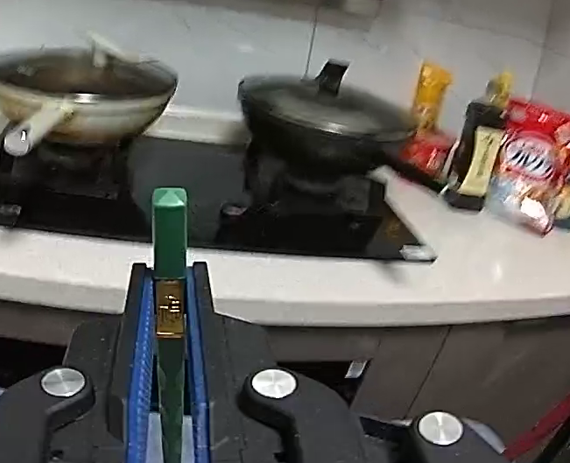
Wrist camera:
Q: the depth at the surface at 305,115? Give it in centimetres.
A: 81.0
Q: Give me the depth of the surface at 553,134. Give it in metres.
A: 1.007
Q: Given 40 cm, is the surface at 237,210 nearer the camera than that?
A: no
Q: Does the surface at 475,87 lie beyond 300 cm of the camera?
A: no
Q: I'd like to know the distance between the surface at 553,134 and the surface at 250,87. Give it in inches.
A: 25.0
